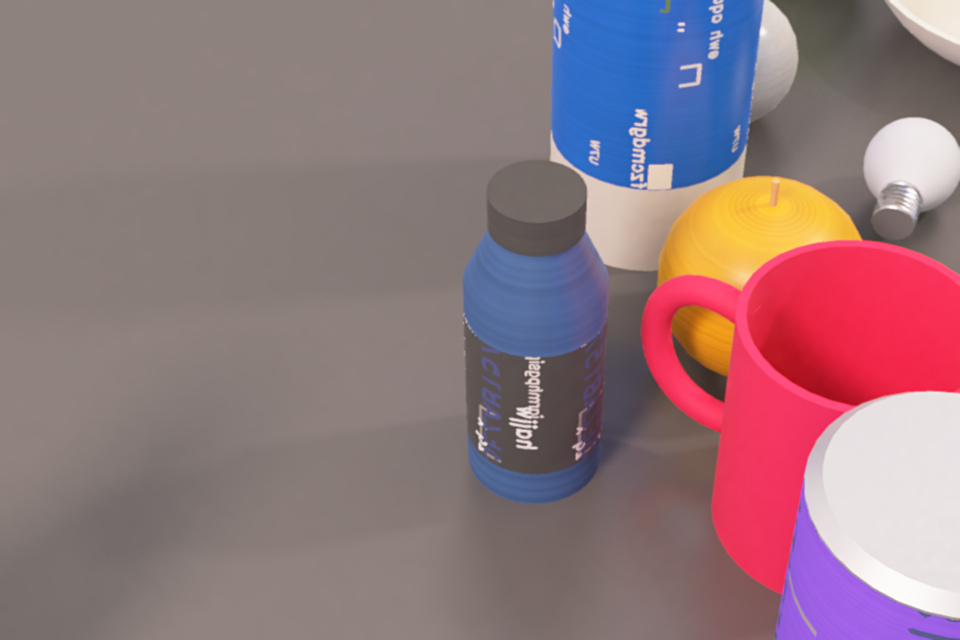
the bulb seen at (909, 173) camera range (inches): 24.3
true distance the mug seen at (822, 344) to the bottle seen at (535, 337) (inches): 4.1
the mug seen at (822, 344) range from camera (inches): 20.7
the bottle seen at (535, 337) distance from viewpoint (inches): 19.1
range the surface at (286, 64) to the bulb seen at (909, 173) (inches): 11.2
